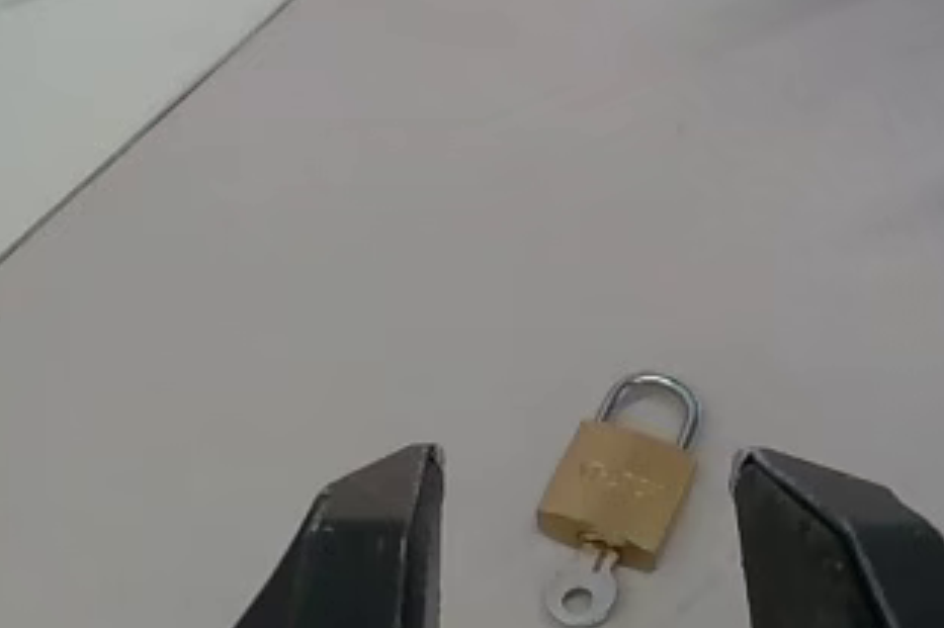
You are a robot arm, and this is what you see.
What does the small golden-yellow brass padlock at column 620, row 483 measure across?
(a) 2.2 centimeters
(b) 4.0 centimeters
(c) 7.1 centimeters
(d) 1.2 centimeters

a

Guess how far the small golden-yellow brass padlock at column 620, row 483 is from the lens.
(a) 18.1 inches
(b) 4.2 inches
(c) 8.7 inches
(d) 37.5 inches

c

